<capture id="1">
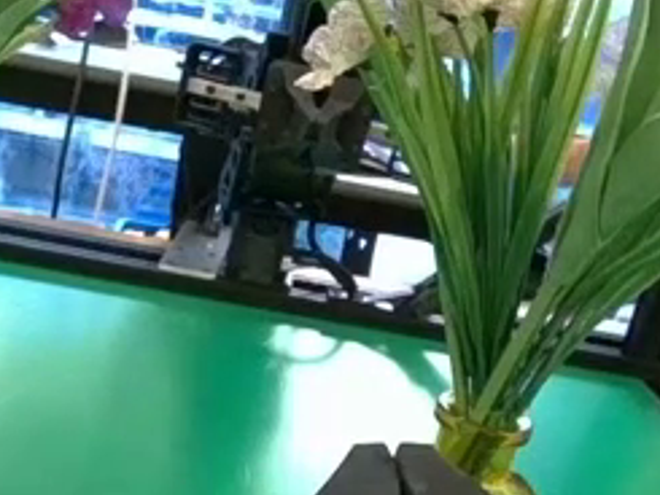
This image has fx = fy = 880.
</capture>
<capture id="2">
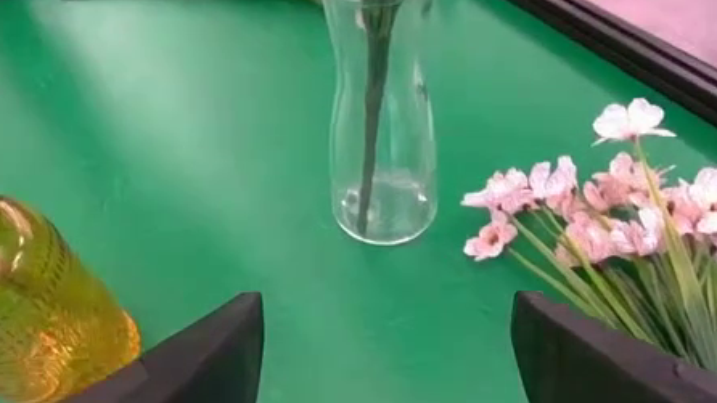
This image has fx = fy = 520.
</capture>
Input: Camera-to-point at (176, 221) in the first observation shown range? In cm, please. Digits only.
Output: 87.4
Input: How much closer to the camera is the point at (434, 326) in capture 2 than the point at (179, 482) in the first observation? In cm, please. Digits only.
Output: 18.9
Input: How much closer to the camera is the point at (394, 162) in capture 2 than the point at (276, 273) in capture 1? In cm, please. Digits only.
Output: 50.3
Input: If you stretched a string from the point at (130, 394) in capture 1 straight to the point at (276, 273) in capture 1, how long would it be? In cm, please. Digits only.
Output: 24.9
